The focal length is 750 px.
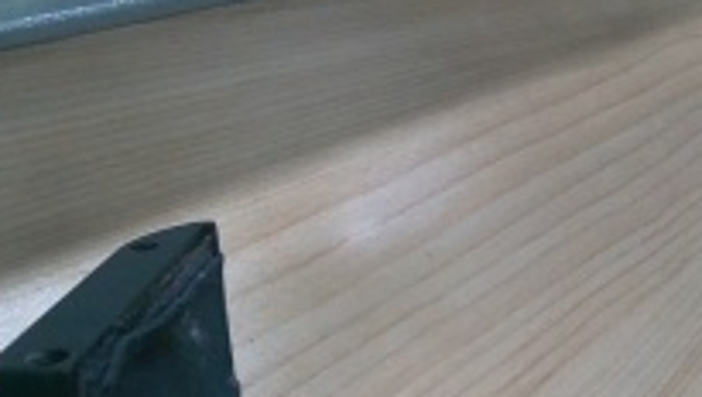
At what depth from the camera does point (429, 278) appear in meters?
0.209

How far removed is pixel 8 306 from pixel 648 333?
0.181m

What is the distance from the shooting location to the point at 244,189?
20.3 centimetres

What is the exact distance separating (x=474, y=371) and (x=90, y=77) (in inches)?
4.95

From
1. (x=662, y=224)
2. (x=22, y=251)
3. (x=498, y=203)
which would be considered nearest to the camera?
(x=22, y=251)

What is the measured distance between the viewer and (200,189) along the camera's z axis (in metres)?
0.198

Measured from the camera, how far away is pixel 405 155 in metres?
0.231

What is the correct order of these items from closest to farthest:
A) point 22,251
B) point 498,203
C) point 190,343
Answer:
point 190,343, point 22,251, point 498,203

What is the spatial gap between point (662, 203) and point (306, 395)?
0.532ft

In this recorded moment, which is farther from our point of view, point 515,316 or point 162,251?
point 515,316

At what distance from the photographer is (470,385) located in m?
0.195

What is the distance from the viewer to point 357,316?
19.4 cm

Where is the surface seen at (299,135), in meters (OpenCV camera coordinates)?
(-0.014, -0.018, 0.220)

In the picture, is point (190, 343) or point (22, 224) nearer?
point (190, 343)

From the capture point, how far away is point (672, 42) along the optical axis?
0.331 metres

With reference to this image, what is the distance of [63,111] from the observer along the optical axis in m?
0.196

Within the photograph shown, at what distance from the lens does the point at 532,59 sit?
282mm

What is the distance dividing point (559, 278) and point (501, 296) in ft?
0.080

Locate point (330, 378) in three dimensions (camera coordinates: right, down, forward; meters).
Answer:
(-0.005, 0.044, 0.182)

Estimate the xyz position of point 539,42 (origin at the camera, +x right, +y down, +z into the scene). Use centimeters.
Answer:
(7.4, -6.0, 29.0)

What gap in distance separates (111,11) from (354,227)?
0.086m

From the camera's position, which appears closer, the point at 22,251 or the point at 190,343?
the point at 190,343
